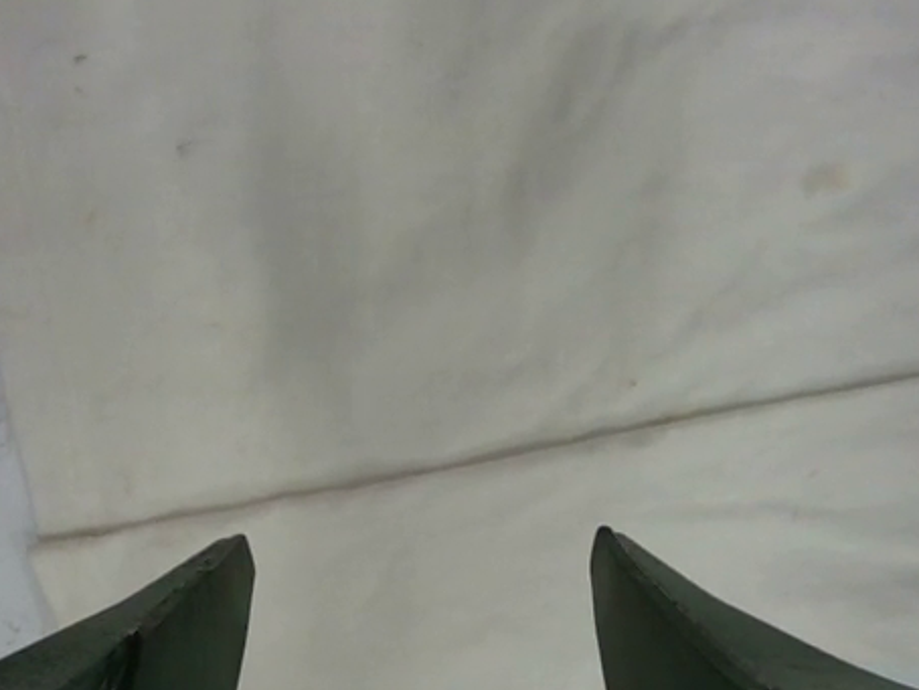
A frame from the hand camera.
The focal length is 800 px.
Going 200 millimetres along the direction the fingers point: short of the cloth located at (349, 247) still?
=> no
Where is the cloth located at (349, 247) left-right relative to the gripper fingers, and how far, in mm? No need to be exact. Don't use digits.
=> left: twenty-two millimetres
